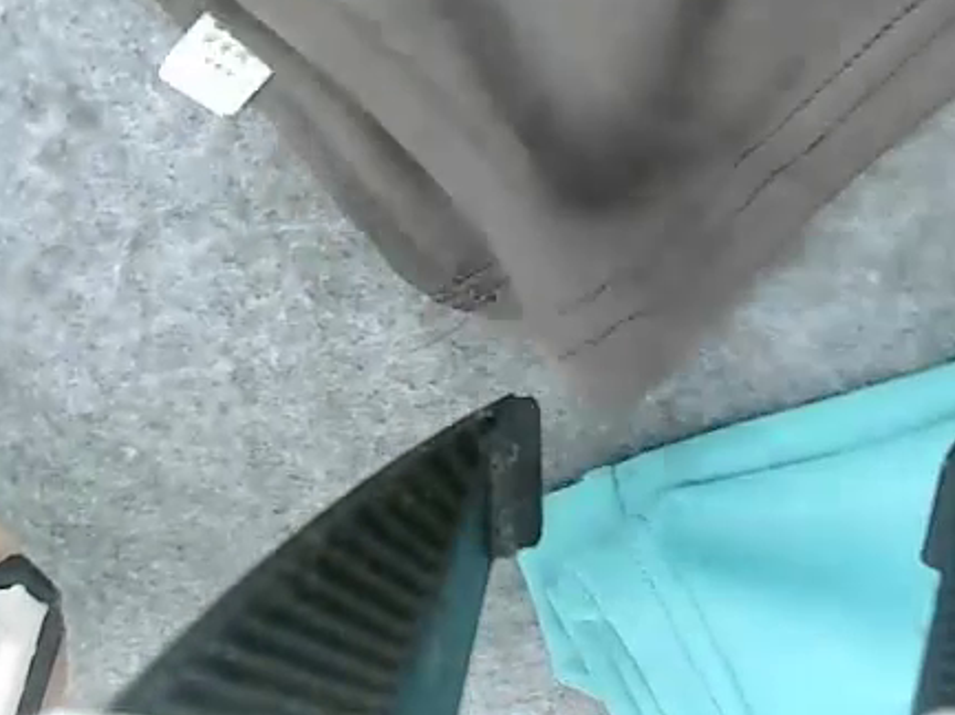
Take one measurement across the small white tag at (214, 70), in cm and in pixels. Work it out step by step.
Real span ≈ 1.6 cm
Opposite edges: (189, 99), (239, 43)
Apparent span = √((239 - 189)² + (99 - 43)²) = 75 px
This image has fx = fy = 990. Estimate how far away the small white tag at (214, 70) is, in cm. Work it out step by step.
Distance from the camera = focal length × real span / apparent span = 990 × 1.6 / 75 = 21.1 cm
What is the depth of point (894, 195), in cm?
20.6
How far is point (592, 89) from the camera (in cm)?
19.6
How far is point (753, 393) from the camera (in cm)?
22.7
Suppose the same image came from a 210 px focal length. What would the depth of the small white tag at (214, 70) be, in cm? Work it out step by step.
Distance from the camera = focal length × real span / apparent span = 210 × 1.6 / 75 = 4.5 cm
